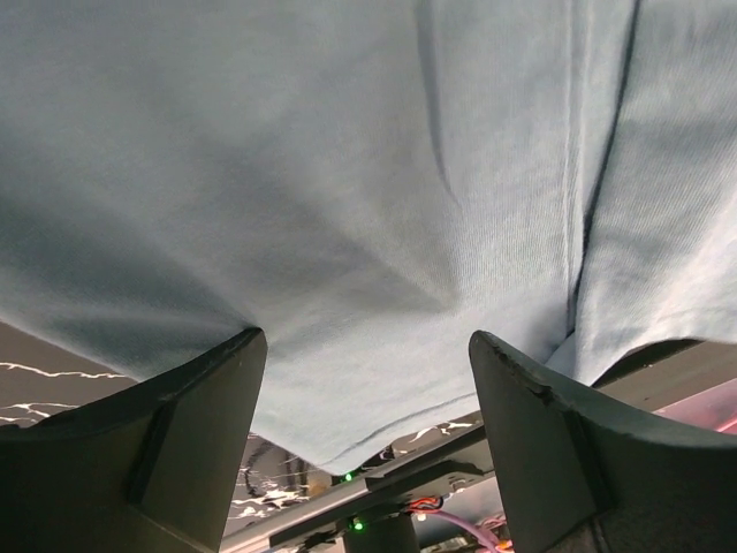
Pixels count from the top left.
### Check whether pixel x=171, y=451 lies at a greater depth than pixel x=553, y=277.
no

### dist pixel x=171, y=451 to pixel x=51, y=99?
0.067 m

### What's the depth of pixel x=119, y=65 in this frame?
0.077 m

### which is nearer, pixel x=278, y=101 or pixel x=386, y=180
pixel x=278, y=101

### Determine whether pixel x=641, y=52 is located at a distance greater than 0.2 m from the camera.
no

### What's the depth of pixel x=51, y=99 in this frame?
0.078 m

